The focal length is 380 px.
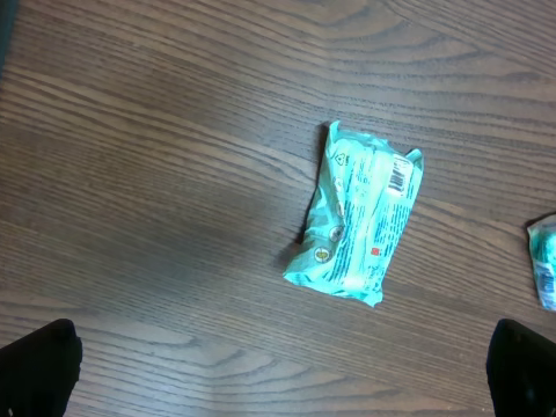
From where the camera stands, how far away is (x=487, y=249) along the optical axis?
31.8 centimetres

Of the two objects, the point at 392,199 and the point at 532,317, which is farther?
the point at 532,317

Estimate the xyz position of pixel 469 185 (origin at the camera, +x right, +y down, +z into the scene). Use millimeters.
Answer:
(155, -18, 308)

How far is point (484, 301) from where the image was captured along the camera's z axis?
0.33 meters

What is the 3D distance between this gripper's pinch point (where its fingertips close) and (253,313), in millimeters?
215

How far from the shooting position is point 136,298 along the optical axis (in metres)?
0.29

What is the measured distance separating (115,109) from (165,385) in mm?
222

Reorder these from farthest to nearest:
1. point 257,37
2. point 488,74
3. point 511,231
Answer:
point 511,231, point 488,74, point 257,37

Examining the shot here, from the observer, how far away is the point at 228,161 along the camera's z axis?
28.4 cm

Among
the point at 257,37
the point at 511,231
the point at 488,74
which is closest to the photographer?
the point at 257,37

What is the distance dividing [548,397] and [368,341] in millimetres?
263

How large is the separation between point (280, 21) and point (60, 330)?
0.26 metres

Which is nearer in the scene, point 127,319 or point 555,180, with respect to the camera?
point 127,319

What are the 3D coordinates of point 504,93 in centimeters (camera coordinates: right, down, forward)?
(17.9, -9.1, 30.0)

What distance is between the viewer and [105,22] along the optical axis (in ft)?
0.85

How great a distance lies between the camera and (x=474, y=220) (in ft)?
1.03

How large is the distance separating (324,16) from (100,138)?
0.19 m

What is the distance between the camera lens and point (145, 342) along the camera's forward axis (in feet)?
0.97

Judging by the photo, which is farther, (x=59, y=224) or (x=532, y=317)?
(x=532, y=317)

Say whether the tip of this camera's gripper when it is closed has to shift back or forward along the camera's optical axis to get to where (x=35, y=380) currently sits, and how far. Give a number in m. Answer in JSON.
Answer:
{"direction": "back", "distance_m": 0.018}

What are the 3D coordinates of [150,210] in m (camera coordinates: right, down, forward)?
(-0.097, 0.001, 0.283)

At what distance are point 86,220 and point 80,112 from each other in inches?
3.12

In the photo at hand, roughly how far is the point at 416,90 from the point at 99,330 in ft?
1.02

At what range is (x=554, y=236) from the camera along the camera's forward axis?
0.30m

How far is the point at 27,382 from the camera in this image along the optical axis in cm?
7.4

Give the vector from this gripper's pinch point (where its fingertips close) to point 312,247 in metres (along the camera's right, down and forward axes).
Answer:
(0.028, -0.006, 0.177)

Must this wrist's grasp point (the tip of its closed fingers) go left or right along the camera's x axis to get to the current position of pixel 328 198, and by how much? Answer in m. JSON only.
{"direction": "right", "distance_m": 0.041}
